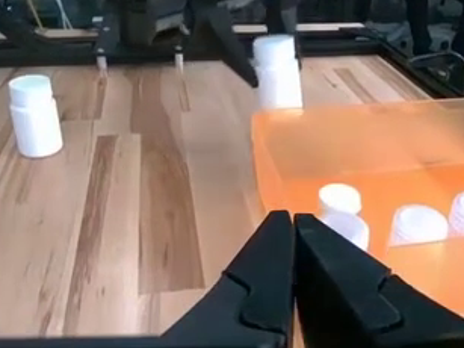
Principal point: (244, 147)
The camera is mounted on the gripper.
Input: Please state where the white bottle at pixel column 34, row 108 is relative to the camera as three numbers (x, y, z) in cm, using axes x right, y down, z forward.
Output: [-19.9, -3.5, 44.6]
